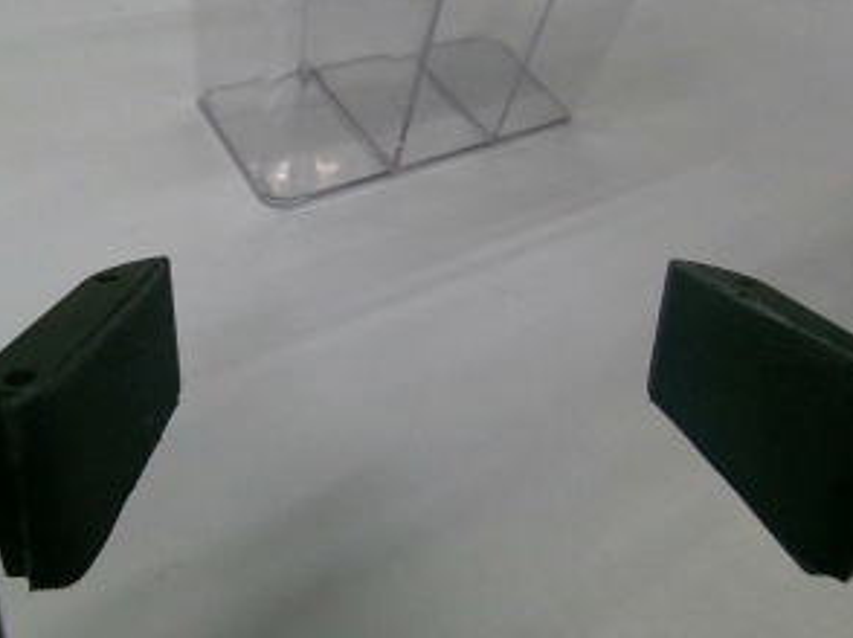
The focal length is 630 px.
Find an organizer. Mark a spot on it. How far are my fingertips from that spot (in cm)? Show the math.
Where the fingertips would meet: pixel (428, 332), depth ≈ 11.4 cm
Organizer: pixel (393, 53), depth ≈ 16.6 cm
Forward = object depth − fingertip depth = 16.6 − 11.4 = 5.2 cm
Right of the fingertips ≈ -0.5 cm
Down from the fingertips ≈ -7.0 cm
Straight-line distance = √(forward² + right² + down²) = √(5.2² + (-0.5)² + (-7.0)²) = 8.7 cm
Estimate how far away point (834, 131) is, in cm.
26.4
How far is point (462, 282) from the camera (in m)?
0.178
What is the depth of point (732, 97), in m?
0.266
